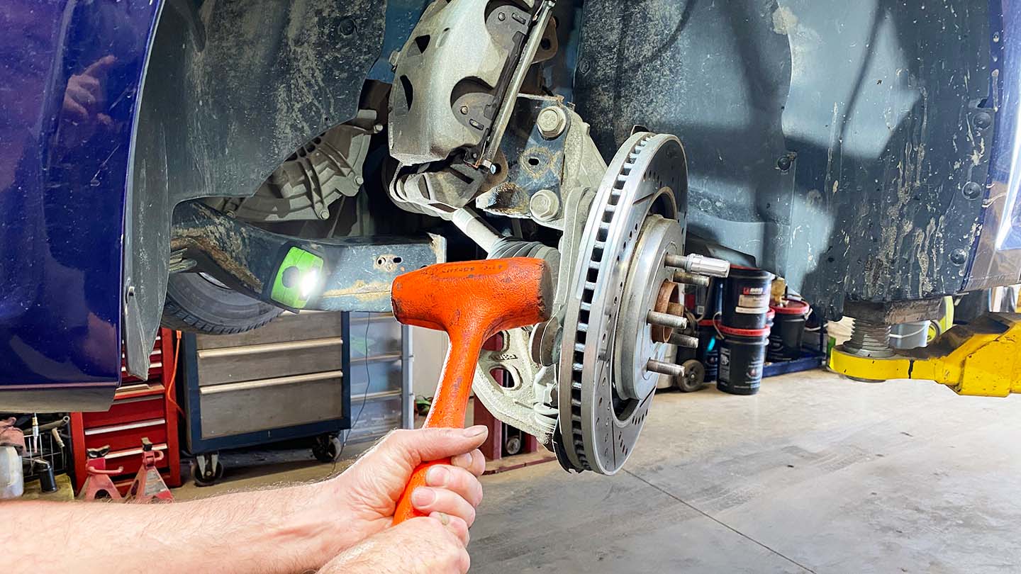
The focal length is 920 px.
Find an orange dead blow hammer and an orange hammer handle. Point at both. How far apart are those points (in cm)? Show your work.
Orange dead blow hammer: pixel (466, 327), depth ≈ 79.5 cm
Orange hammer handle: pixel (447, 407), depth ≈ 75.4 cm
Gap across the image ≈ 6.5 cm
Depth gap = 79.5 - 75.4 = 4.1 cm
Total distance = √(gap across the image² + depth gap²) = √(6.5² + 4.1²) = 7.7 cm
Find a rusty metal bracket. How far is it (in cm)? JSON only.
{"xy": [266, 252], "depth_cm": 114.6}
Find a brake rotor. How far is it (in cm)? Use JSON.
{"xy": [622, 301], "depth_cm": 95.7}
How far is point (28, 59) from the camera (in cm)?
67.9
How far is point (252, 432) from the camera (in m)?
2.066
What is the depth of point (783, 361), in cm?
322.8
